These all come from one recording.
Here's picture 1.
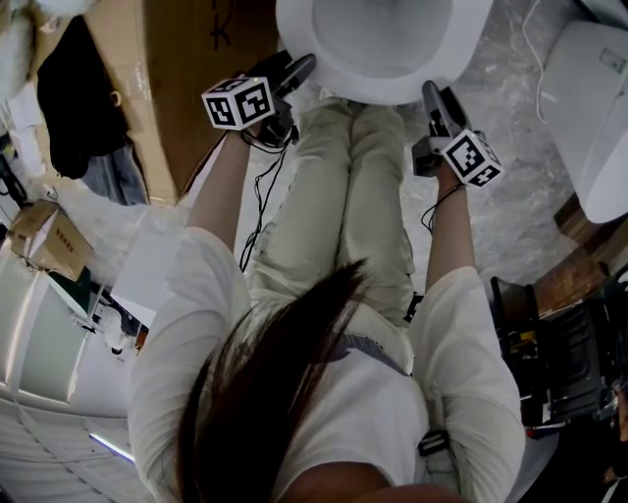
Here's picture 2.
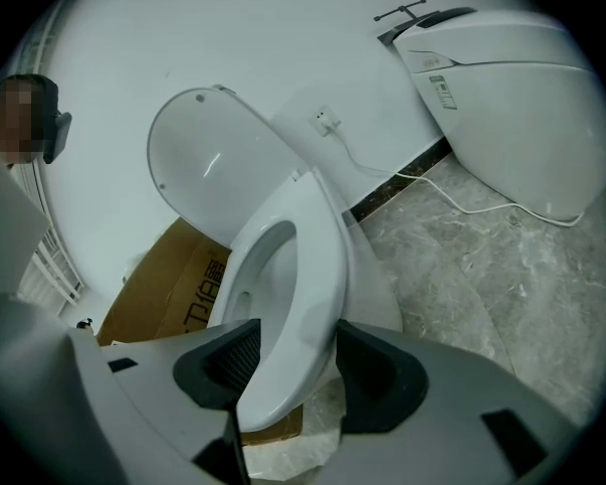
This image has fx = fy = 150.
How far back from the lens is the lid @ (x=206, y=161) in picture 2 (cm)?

Around 30.8 cm

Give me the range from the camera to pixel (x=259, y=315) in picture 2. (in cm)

Around 34.1 cm

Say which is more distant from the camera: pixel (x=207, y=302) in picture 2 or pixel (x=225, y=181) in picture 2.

Pixel (x=207, y=302) in picture 2

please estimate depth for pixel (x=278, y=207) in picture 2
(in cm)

Around 31.7 cm

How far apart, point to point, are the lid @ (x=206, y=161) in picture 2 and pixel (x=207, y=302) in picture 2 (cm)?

Around 39.6 cm

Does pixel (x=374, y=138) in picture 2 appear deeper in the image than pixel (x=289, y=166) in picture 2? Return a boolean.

True

